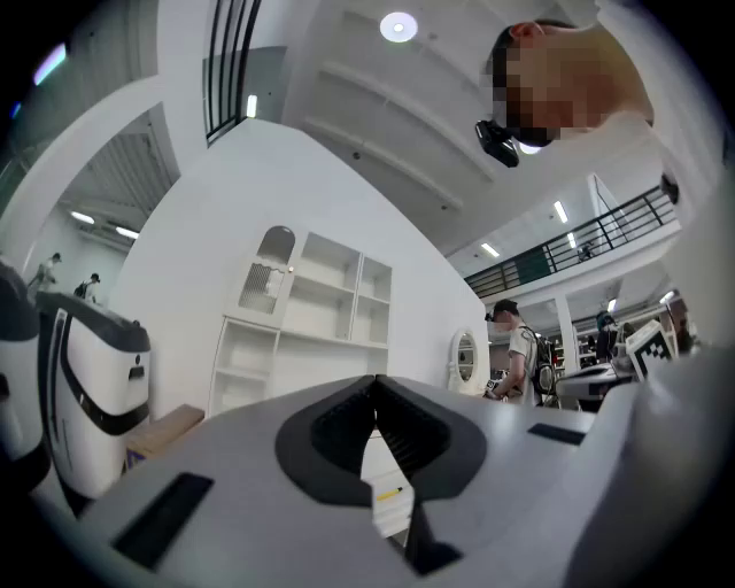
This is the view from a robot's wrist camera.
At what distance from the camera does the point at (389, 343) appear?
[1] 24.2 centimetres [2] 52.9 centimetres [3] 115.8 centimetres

[3]

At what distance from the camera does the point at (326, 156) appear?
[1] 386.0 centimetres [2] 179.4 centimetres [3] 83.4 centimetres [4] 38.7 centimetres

[2]

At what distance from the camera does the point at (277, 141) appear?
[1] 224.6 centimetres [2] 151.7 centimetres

[2]

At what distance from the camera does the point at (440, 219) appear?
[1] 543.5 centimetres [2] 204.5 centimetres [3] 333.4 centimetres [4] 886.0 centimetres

[1]

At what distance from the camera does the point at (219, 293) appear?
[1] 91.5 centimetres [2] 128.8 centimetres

[1]

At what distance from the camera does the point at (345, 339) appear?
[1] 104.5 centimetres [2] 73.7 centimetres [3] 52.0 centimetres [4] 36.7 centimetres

[1]

